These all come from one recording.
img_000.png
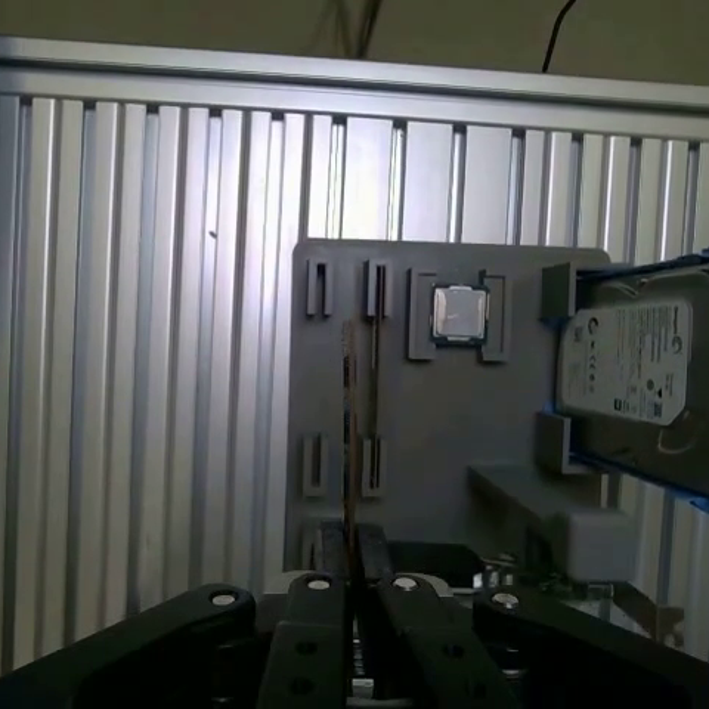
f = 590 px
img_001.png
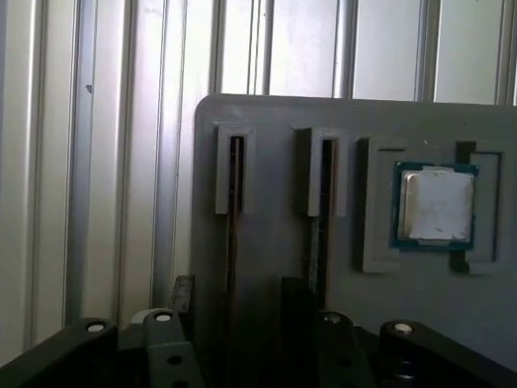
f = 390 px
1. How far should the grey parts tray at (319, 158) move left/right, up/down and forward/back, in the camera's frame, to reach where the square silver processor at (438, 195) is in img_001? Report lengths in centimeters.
right: 5.3, down: 1.5 and forward: 1.0
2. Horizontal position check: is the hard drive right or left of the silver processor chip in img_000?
right
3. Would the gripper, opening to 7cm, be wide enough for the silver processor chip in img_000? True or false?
true
